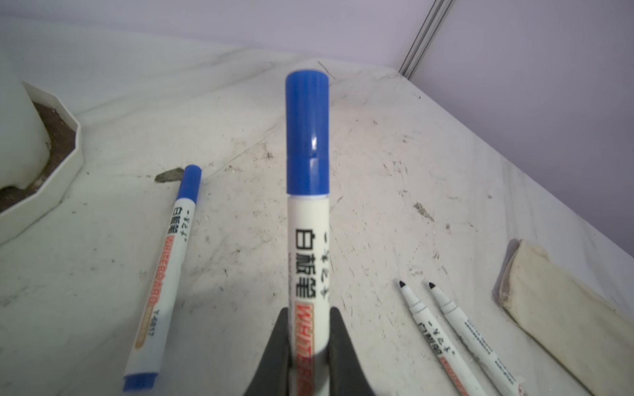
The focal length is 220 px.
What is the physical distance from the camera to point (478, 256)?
0.242m

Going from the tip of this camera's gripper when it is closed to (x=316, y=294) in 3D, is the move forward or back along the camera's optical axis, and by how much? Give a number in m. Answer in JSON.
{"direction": "back", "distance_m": 0.034}

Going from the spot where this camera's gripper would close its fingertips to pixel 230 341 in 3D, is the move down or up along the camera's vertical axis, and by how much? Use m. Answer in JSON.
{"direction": "down", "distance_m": 0.030}

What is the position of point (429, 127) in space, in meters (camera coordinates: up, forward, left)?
(0.121, 0.430, -0.226)

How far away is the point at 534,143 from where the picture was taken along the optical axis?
18.24 inches

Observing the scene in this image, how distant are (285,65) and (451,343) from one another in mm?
425

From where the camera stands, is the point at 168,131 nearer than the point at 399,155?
Yes

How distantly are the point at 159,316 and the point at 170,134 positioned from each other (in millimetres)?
161

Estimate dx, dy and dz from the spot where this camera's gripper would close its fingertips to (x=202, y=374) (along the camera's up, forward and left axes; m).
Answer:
(-0.038, 0.023, 0.058)

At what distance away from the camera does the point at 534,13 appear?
0.430 metres

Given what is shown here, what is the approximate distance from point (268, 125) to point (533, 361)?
0.327 m

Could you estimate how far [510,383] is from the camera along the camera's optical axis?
15.2 centimetres

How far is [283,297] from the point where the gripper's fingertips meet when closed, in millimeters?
64

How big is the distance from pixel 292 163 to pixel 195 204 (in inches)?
5.40

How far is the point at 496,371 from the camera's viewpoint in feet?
0.512

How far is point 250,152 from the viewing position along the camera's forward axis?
0.767 feet

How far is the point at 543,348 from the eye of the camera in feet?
0.632

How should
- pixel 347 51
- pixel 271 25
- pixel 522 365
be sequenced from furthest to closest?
pixel 347 51, pixel 271 25, pixel 522 365

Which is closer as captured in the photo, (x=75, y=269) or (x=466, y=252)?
(x=75, y=269)

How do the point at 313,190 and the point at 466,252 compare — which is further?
the point at 466,252

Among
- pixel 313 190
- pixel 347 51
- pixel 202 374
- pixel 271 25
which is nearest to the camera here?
pixel 313 190

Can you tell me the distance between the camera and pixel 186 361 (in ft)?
0.391

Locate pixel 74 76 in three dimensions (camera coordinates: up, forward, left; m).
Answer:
(0.111, 0.223, 0.239)

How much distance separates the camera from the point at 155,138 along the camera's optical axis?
0.678 ft

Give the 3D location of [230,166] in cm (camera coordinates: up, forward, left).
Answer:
(2.5, 21.3, 7.7)

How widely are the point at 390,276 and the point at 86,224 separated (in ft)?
0.735

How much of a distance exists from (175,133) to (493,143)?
633mm
